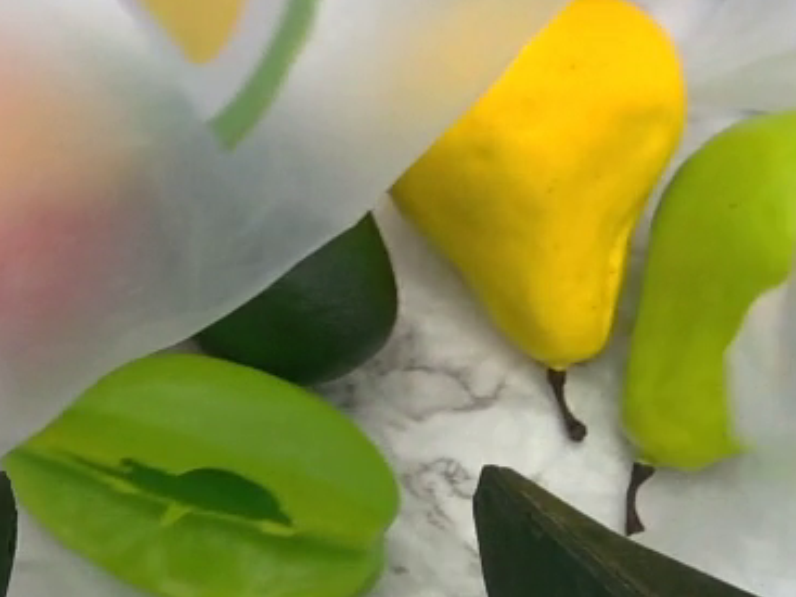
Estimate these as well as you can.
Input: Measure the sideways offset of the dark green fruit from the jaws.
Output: 0.6 in to the right
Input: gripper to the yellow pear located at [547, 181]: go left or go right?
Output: right
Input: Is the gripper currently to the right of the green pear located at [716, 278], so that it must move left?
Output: no
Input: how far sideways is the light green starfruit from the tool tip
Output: 0.4 in to the left
